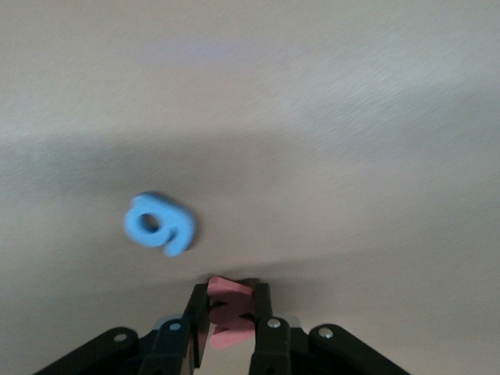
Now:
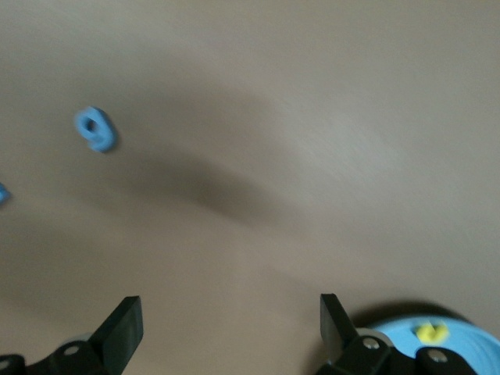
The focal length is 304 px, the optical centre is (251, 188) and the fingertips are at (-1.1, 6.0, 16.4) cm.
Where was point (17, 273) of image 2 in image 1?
out of view
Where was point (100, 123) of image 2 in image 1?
[161, 210]
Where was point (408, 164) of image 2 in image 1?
out of view
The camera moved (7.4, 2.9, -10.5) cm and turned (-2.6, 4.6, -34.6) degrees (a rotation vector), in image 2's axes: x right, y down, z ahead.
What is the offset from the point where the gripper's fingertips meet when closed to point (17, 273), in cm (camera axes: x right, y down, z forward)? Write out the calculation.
Same point in image 1: out of view, so can't triangulate
Depth ≈ 28.8 cm
Right of the camera ≈ -22.5 cm
Down from the camera ≈ 8.1 cm
From the fingertips = (right, down, depth) - fingertips = (-22.5, 8.1, 28.8) - (-1.1, 6.0, 16.4) = (-21.4, 2.1, 12.4) cm
Is that point where the fingertips would close? no
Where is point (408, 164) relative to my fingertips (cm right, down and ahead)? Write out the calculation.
Same point in image 1: out of view, so can't triangulate
Depth ≈ 25.9 cm
Right of the camera = (x - centre x) * depth / focal length = (408 - 251) * 25.9 / 304 = 13.4 cm
Down from the camera = (y - centre y) * depth / focal length = (164 - 188) * 25.9 / 304 = -2.0 cm
From the fingertips = (right, down, depth) - fingertips = (13.4, -2.0, 25.9) - (-1.1, 6.0, 16.4) = (14.5, -8.0, 9.5) cm
Is that point where the fingertips would close? no
